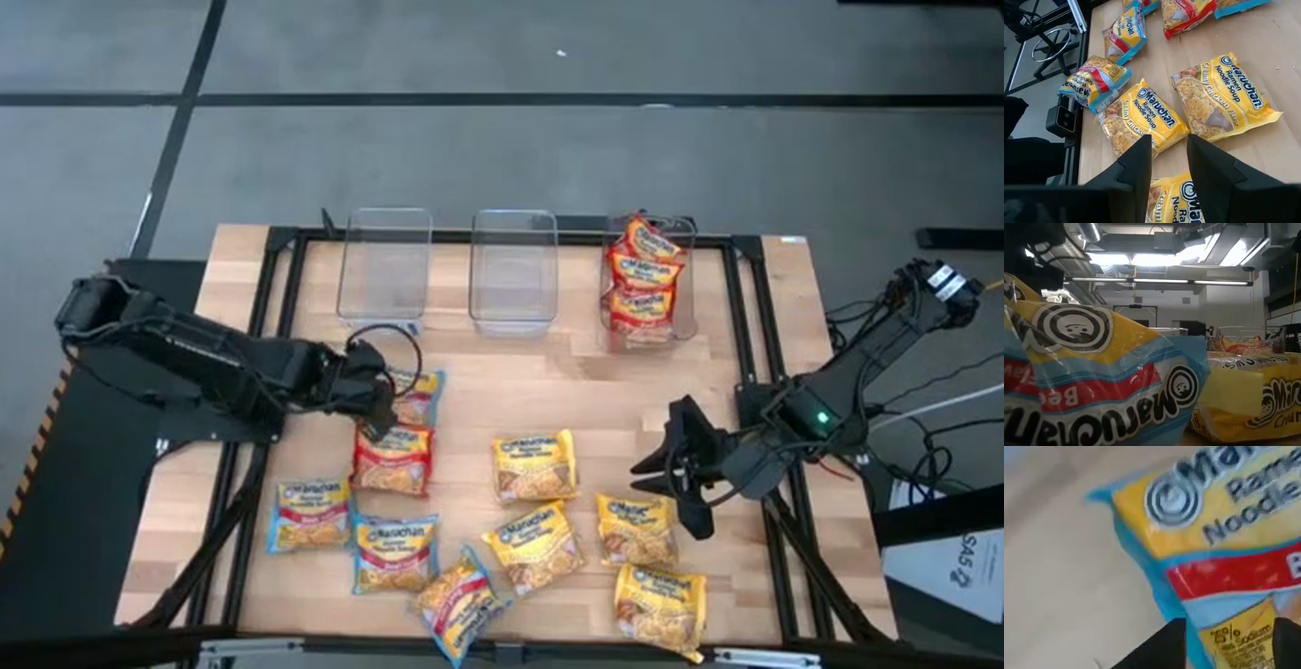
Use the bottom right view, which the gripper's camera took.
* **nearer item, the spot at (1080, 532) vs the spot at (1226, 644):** The spot at (1226, 644)
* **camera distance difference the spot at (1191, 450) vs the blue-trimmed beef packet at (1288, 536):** 2 inches
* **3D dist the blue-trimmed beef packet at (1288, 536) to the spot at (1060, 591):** 5 inches
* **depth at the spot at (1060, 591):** 7 inches
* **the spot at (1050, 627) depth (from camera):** 7 inches
